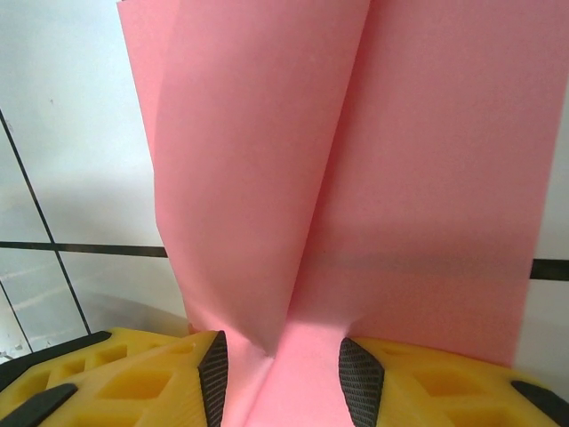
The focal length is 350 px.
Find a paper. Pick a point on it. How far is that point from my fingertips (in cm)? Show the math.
Where the fingertips would meet: at (291, 346), depth ≈ 9.3 cm
Paper: at (356, 160), depth ≈ 6.5 cm
Ahead = object depth - fingertip depth = 6.5 - 9.3 = -2.8 cm
Right of the fingertips ≈ 1.1 cm
Down from the fingertips ≈ -4.5 cm
Straight-line distance = √(ahead² + right² + down²) = √((-2.8)² + 1.1² + (-4.5)²) = 5.4 cm
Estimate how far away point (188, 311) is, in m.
0.113
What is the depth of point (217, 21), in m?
0.071
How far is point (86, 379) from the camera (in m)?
0.066
